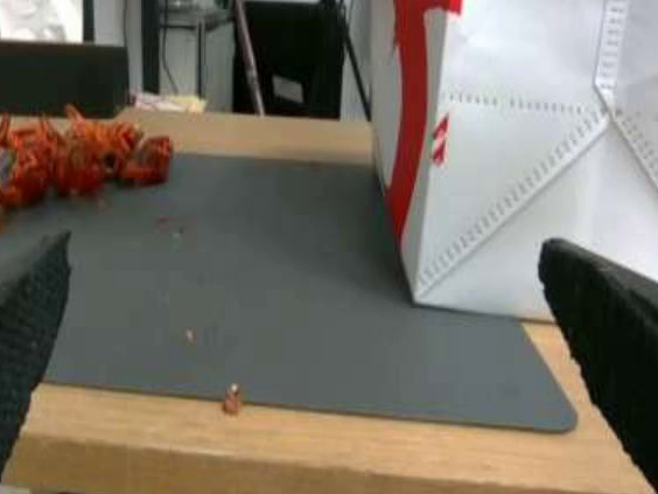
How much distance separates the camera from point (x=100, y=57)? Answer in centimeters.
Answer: 75.1
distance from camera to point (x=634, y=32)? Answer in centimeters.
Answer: 32.2
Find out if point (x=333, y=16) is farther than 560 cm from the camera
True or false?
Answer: false
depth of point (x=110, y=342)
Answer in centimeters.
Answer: 29.4
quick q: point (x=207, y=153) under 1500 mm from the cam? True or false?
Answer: true
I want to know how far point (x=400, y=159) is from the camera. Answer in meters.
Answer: 0.401
